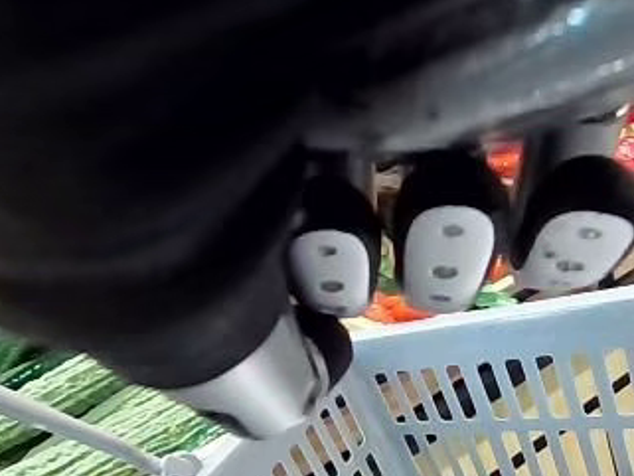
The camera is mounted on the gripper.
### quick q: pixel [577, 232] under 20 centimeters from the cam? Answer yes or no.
Yes

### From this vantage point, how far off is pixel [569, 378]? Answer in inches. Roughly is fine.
10 inches

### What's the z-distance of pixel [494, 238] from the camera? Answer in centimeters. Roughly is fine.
9 centimeters

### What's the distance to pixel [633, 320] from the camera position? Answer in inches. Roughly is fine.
9 inches

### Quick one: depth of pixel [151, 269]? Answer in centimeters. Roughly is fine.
7 centimeters

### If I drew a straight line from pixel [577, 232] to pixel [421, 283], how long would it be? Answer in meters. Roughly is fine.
0.03 meters

